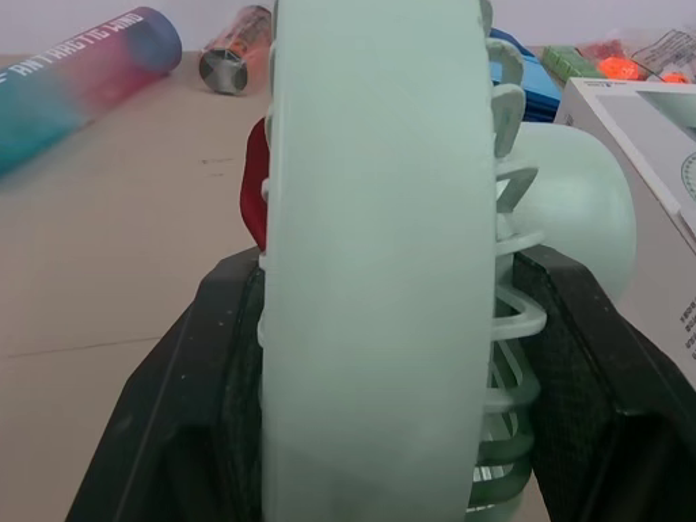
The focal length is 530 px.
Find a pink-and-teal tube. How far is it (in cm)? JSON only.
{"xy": [4, 117], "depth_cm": 35.2}
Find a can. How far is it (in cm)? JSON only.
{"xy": [234, 63], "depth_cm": 47.6}
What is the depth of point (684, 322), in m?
0.271
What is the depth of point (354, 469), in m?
0.058
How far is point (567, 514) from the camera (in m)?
0.063
